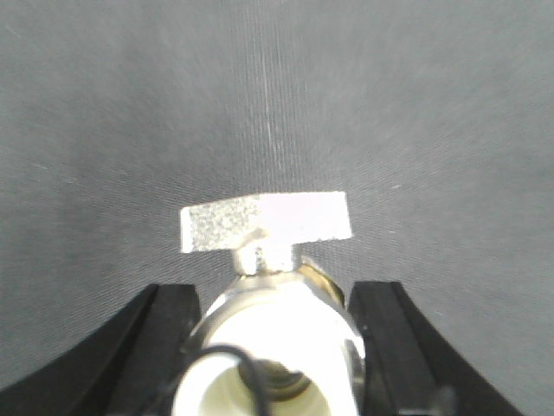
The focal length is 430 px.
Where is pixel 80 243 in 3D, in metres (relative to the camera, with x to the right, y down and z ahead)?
(-0.109, 0.031, 0.251)

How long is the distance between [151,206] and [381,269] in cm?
14.0

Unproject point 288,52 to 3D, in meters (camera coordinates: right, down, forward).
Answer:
(0.013, -0.087, 0.269)

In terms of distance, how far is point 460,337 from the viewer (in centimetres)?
24.1

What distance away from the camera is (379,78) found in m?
0.267

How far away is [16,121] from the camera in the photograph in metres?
0.263

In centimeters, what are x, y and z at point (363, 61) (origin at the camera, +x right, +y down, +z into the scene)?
(6.0, -8.1, 26.8)

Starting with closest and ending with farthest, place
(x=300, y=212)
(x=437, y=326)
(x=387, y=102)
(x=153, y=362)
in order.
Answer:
(x=153, y=362), (x=300, y=212), (x=437, y=326), (x=387, y=102)

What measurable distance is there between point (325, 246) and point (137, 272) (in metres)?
0.110

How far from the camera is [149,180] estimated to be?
0.839 feet

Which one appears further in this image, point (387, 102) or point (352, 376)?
point (387, 102)

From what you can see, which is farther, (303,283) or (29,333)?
(29,333)

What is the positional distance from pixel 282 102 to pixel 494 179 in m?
0.135

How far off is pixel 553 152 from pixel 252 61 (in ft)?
0.627

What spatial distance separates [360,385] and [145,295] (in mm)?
51

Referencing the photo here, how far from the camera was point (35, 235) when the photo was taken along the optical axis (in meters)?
0.251

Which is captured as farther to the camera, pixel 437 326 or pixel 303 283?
pixel 437 326

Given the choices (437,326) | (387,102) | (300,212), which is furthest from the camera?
(387,102)

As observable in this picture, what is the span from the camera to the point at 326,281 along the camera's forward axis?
0.352 feet

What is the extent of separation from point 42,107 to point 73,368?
23.2cm

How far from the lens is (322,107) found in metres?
0.263

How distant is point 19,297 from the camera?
245mm

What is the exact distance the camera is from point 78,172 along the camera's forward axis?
0.257 m
